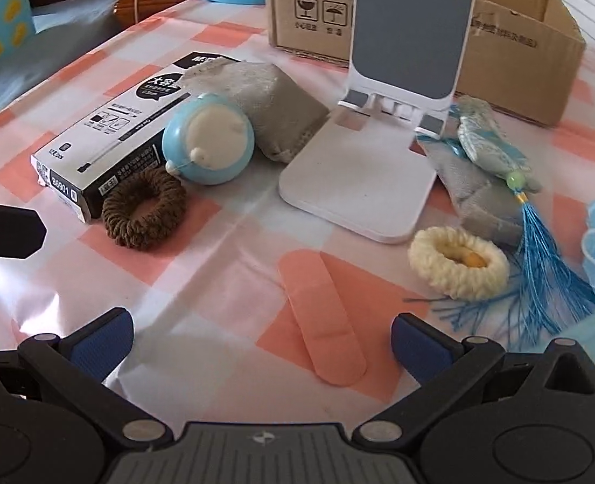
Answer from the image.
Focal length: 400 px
sensor-to-point at <425, 404> distance: 0.064 m
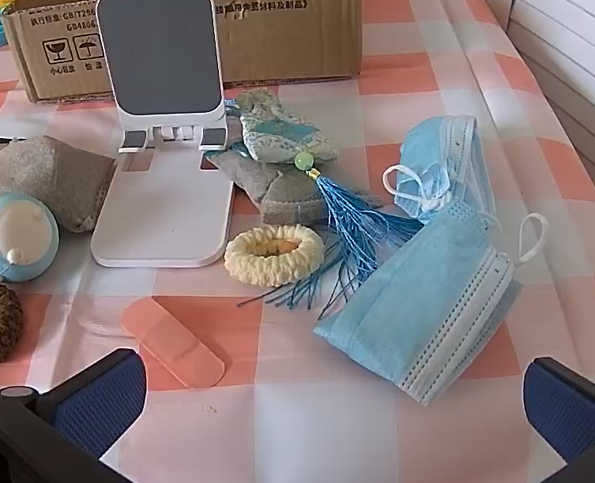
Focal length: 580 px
sensor-to-point at <562, 290> distance: 0.268 m
